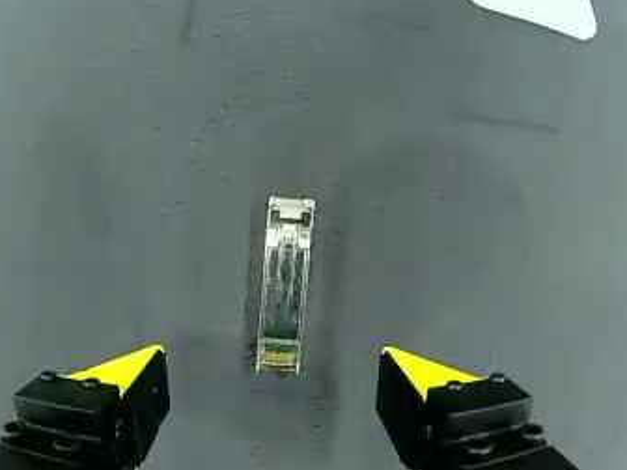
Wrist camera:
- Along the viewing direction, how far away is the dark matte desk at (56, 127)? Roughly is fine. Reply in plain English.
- The estimated depth of the dark matte desk at (56, 127) from the camera is 5 inches.
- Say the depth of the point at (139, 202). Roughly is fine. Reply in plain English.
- The point at (139, 202) sits 5 inches from the camera.
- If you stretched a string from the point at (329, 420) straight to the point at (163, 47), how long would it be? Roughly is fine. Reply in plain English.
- The distance separating the point at (329, 420) and the point at (163, 47) is roughly 6 inches.
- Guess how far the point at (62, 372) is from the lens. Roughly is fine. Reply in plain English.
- The point at (62, 372) lies at roughly 5 inches from the camera.
